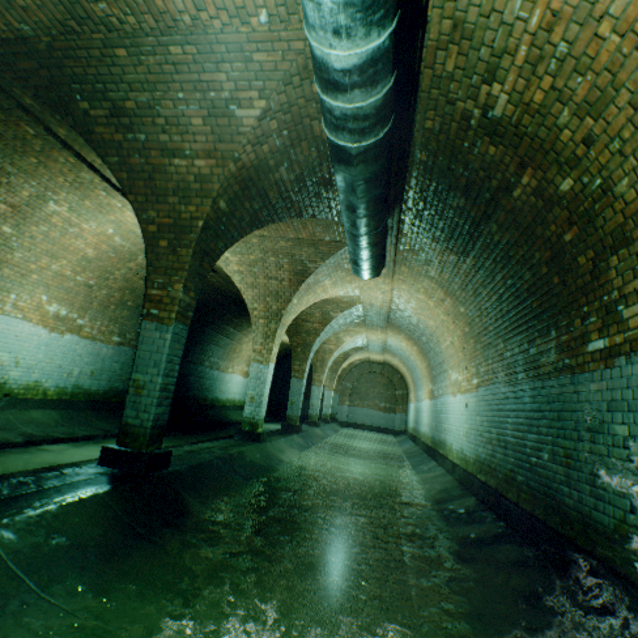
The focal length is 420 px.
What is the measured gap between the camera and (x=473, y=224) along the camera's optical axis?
19.9 feet

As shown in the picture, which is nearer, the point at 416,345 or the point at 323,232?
the point at 323,232

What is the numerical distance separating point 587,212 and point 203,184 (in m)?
4.06

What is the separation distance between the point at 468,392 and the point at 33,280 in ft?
32.1

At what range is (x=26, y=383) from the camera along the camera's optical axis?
898 centimetres

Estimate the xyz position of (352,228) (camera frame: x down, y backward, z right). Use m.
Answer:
(-1.21, -5.56, 0.42)

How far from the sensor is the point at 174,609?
9.35 feet

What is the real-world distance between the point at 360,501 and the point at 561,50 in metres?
6.99

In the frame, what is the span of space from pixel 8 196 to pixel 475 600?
29.5 feet

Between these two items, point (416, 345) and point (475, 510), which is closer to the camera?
point (475, 510)

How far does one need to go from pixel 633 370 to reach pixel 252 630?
11.3 ft

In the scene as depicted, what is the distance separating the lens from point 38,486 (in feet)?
12.1

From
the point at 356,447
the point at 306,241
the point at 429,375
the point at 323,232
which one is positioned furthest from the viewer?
the point at 356,447

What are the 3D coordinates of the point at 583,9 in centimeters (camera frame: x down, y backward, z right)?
(-204, -284, 173)

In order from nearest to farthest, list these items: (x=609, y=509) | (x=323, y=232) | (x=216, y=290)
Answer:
(x=609, y=509), (x=323, y=232), (x=216, y=290)

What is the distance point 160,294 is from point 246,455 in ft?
13.3

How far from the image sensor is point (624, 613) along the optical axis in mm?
3100

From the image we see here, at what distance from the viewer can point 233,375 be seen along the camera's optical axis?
22173 mm

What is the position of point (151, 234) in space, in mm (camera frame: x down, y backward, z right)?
(-1122, -5372, -2236)

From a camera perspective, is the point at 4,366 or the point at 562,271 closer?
the point at 562,271

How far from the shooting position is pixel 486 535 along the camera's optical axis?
538cm

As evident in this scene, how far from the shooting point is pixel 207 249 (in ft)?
18.4

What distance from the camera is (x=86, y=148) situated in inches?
234
